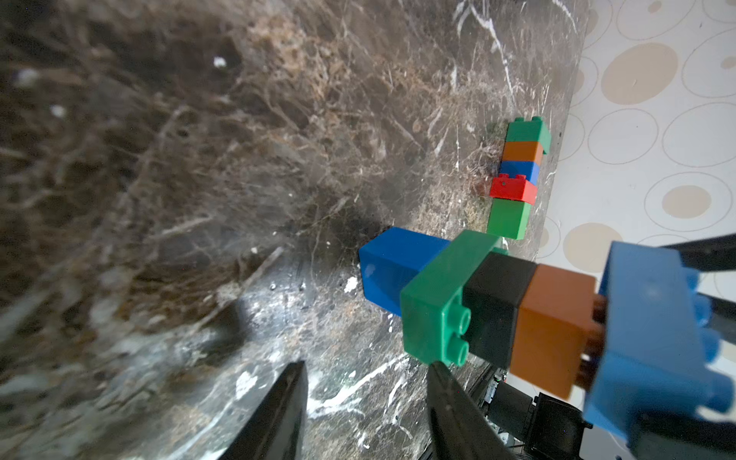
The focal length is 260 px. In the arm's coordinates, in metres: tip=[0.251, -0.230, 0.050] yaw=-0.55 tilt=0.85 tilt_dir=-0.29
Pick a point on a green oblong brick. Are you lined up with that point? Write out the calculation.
Green oblong brick: pixel (435, 317)
Where the gripper would land if lowered straight down: (301, 327)
Offset right in the image ≈ 0.023 m
Offset up in the image ≈ 0.019 m
Image right, in the arm's axes = (cos(yaw), sin(yaw)) = (cos(-0.55), sin(-0.55)) = (0.853, -0.523)
Image up, in the arm's axes = (-sin(yaw), cos(yaw)) = (0.523, 0.853)
Move = offset right · image right + offset up · image up = 0.023 · (0.853, -0.523) + 0.019 · (0.523, 0.853) = (0.030, 0.004) m
Target = tip + move = (0.251, -0.230) + (0.030, 0.004) = (0.281, -0.226) m
Length of the move = √(0.030² + 0.004²) = 0.030 m
Lined up (within 0.02 m)? 0.030 ≥ 0.02, so no
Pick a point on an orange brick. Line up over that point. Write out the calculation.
Orange brick: pixel (517, 150)
Where the gripper would land if lowered straight down: (301, 327)
Offset right in the image ≈ 0.264 m
Offset up in the image ≈ 0.074 m
Image right, in the arm's axes = (cos(yaw), sin(yaw)) = (cos(-0.55), sin(-0.55)) = (0.853, -0.523)
Image up, in the arm's axes = (-sin(yaw), cos(yaw)) = (0.523, 0.853)
Move = offset right · image right + offset up · image up = 0.264 · (0.853, -0.523) + 0.074 · (0.523, 0.853) = (0.264, -0.075) m
Target = tip + move = (0.251, -0.230) + (0.264, -0.075) = (0.515, -0.305) m
Length of the move = √(0.264² + (-0.075)²) = 0.274 m
Lined up to begin with (within 0.02 m)? 0.274 ≥ 0.02, so no
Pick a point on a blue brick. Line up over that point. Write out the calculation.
Blue brick: pixel (397, 254)
Where the gripper would land if lowered straight down: (301, 327)
Offset right in the image ≈ 0.044 m
Offset up in the image ≈ 0.027 m
Image right, in the arm's axes = (cos(yaw), sin(yaw)) = (cos(-0.55), sin(-0.55)) = (0.853, -0.523)
Image up, in the arm's axes = (-sin(yaw), cos(yaw)) = (0.523, 0.853)
Move = offset right · image right + offset up · image up = 0.044 · (0.853, -0.523) + 0.027 · (0.523, 0.853) = (0.052, 0.000) m
Target = tip + move = (0.251, -0.230) + (0.052, 0.000) = (0.303, -0.230) m
Length of the move = √(0.052² + 0.000²) = 0.052 m
Lined up to begin with (within 0.02 m)? 0.052 ≥ 0.02, so no
